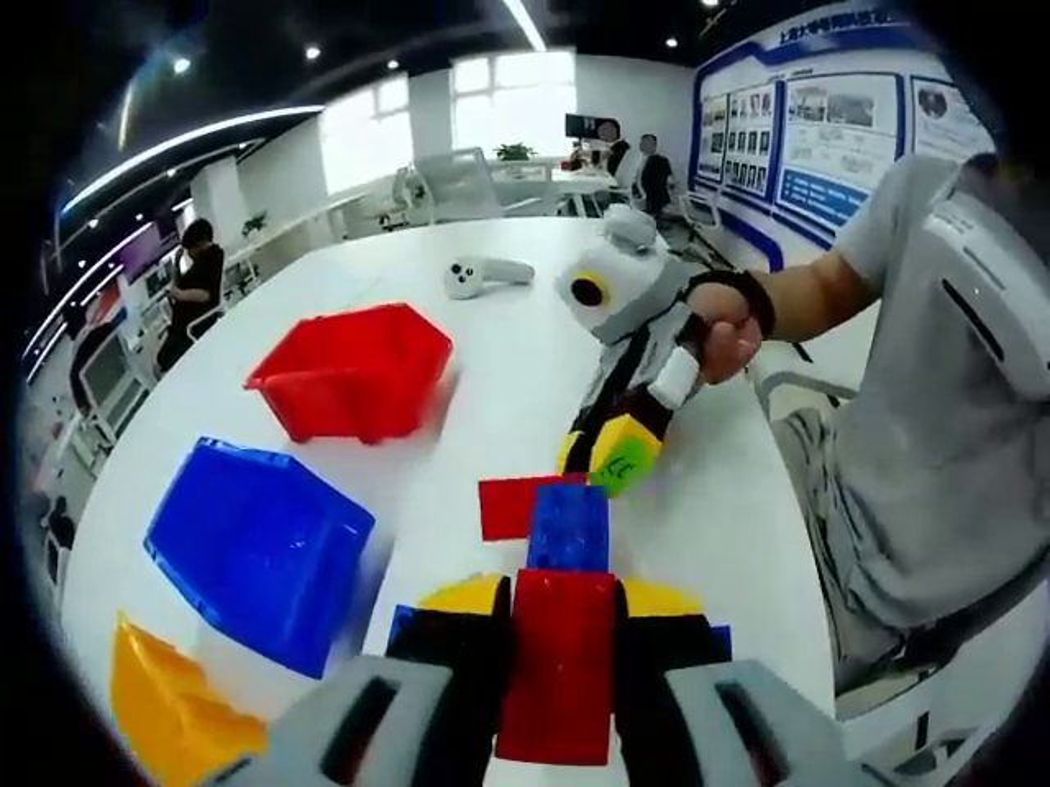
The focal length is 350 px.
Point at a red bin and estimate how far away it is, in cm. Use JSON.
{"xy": [353, 374], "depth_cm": 21.8}
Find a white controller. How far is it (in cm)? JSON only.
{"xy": [484, 274], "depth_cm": 45.6}
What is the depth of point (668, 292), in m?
0.200
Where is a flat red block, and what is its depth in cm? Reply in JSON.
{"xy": [511, 505], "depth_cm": 17.5}
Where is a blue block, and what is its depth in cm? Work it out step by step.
Position in the image: (568, 523)
Endpoints: (531, 526), (608, 529)
Apparent size = sqrt((608 - 531)^2 + (529 - 526)^2) = 77 px
Real size: about 3.1 cm
Distance from the camera = focal length * real size / apparent size = 350 * 3.1 / 77 = 14.1 cm
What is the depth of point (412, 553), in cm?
20.6
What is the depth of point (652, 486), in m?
0.242
